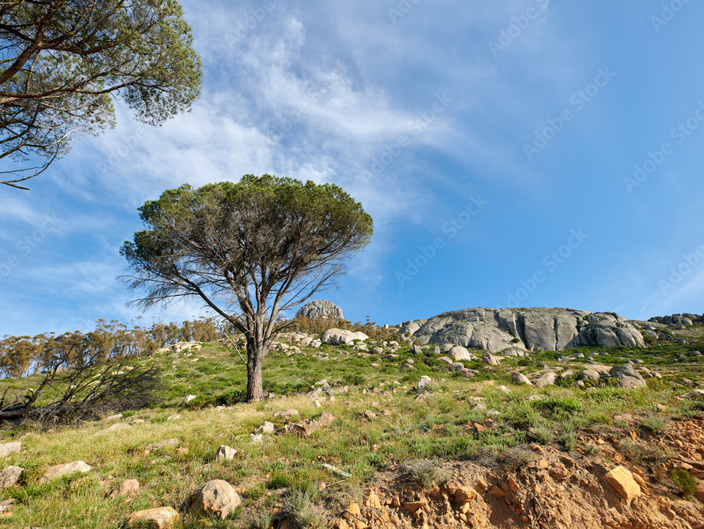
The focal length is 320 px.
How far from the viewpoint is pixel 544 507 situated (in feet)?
12.9

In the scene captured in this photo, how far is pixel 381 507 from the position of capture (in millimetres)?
3975

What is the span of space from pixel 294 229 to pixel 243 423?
7996 millimetres

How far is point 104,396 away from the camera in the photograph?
1125 centimetres

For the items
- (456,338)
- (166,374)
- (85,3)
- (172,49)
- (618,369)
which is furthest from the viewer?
(456,338)

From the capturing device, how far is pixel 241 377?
59.4ft

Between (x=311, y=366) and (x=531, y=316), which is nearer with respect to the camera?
(x=311, y=366)

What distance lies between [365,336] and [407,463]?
1190 inches

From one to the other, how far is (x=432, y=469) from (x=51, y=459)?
6.76 m

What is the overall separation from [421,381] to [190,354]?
19916 mm

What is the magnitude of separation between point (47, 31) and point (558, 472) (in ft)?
37.8

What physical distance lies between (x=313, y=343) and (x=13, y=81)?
83.3ft

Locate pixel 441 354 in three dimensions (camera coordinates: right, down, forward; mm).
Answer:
(7602, 7702, 27343)

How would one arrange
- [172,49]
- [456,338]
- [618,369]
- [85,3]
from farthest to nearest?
[456,338]
[618,369]
[172,49]
[85,3]

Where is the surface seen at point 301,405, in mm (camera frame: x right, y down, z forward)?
(-1538, 4255, 9667)

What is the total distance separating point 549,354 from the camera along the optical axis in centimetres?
3623

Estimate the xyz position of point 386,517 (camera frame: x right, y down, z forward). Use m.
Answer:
(0.40, 3.03, 3.84)

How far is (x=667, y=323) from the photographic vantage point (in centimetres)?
5217

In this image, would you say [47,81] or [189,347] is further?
[189,347]

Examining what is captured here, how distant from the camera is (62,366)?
12054 millimetres

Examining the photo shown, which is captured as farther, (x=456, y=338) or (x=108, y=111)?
(x=456, y=338)

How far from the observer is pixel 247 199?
13.1m

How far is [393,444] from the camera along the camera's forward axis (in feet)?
18.7
